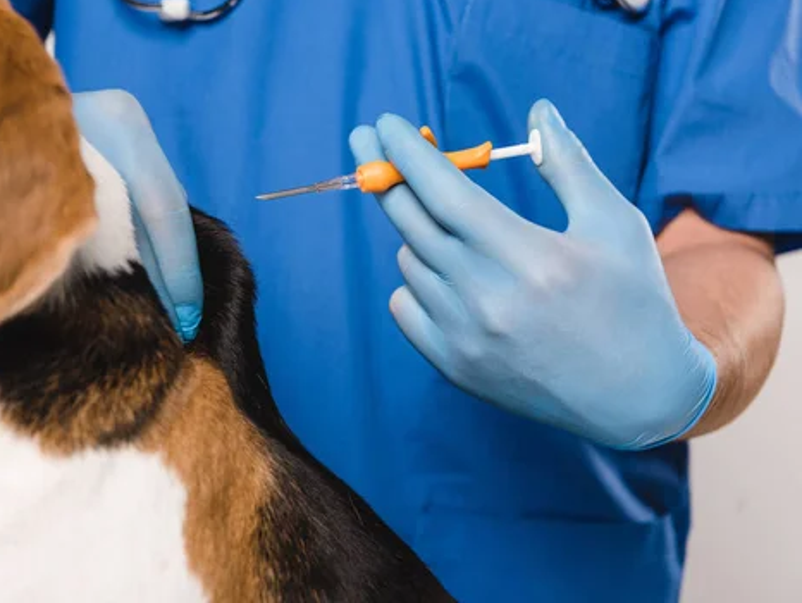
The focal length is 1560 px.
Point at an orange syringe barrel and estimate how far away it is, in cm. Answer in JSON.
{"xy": [393, 176], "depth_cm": 68.7}
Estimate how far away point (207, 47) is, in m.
0.83
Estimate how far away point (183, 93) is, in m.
0.83
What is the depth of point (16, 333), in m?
0.62
